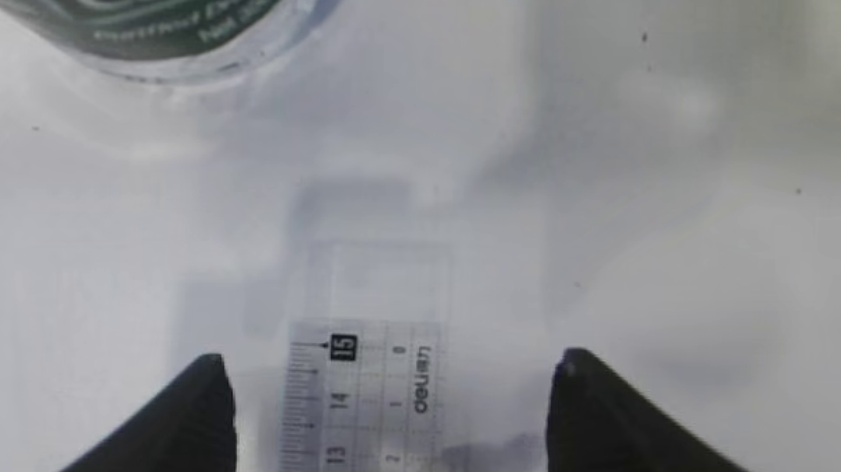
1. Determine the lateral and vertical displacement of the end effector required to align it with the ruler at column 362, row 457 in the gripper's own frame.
Left by 5 mm and down by 28 mm.
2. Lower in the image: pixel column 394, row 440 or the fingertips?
Pixel column 394, row 440.
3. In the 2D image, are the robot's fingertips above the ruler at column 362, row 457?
Yes.
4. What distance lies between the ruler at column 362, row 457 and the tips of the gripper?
Approximately 30 mm.
